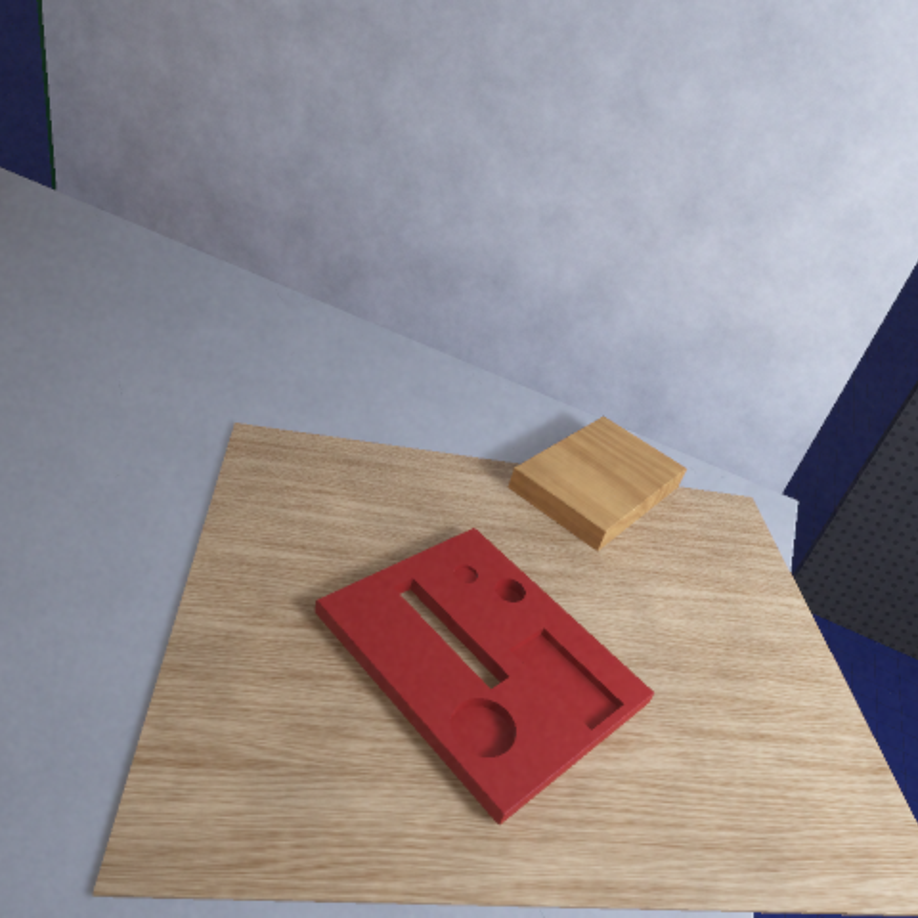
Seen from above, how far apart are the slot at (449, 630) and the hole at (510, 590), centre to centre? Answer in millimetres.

64

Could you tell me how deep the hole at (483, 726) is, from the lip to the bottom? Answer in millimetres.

9

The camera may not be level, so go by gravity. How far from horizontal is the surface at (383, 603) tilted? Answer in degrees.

0

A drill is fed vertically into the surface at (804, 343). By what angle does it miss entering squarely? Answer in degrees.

90

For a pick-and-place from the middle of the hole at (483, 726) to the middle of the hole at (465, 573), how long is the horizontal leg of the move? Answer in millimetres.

130

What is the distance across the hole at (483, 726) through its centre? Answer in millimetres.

42

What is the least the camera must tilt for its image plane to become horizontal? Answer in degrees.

54

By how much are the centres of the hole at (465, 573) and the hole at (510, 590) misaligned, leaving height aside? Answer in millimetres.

35

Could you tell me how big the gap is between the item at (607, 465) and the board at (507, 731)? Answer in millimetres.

76

